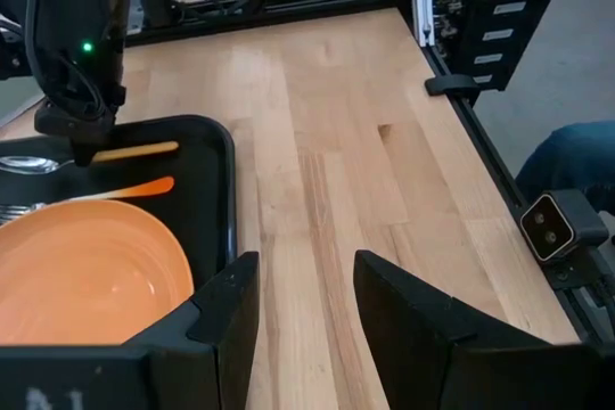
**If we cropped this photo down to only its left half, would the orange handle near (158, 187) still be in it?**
yes

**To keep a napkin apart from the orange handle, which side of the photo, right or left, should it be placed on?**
right

